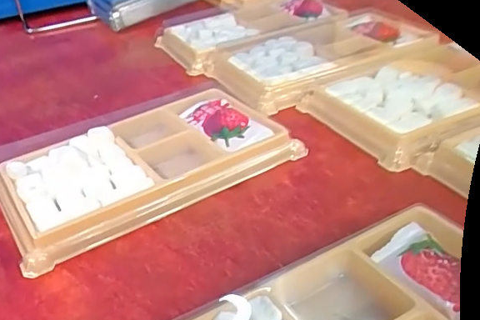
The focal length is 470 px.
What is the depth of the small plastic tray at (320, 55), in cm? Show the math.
Endpoints: (226, 90), (410, 24)
Actual size ~ 12.8 cm
Apparent size = sqrt((410 - 226)**2 + (90 - 24)**2) = 195 px
Distance = focal length * actual size / apparent size = 470 * 12.8 / 195 = 30.9 cm
